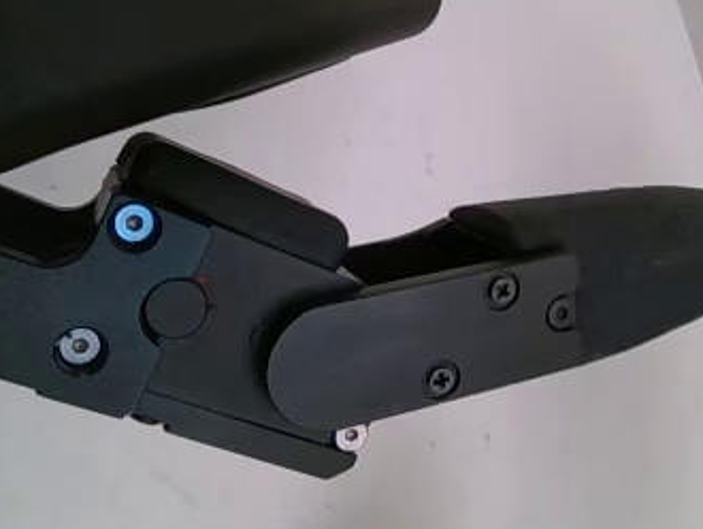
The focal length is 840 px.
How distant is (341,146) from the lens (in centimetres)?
28.8

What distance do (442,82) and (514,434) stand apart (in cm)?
14.9

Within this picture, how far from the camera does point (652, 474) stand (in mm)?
451

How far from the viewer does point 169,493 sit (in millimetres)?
205

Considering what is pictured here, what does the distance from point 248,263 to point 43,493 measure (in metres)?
0.12

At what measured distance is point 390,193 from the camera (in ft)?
1.01

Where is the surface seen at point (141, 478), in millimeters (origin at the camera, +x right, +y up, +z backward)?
(-49, -50, -199)

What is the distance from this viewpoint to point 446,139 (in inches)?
13.59

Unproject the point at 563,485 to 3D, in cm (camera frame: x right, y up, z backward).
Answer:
(9.4, -9.7, -37.4)

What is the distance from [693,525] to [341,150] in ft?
1.13

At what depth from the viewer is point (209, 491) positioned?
0.22 m

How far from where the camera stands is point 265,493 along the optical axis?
0.23 metres

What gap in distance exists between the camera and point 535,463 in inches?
14.02

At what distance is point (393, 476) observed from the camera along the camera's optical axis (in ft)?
0.92

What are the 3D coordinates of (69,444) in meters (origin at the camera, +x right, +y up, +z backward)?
(-0.061, -0.039, -0.184)
